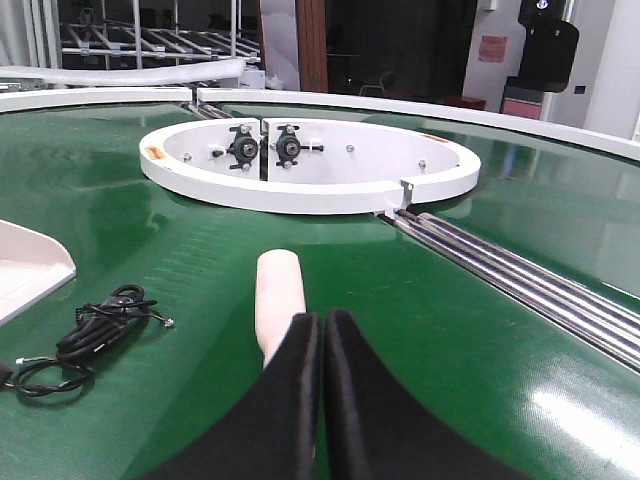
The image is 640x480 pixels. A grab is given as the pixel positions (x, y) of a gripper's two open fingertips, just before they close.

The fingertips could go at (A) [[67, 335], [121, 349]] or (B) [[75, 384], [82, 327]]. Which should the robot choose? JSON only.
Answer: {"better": "A", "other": "finger_hits_object"}

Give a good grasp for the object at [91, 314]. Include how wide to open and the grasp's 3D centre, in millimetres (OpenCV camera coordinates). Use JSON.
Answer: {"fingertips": [[53, 322], [127, 350]], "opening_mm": 80, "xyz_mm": [-186, 89, 406]}

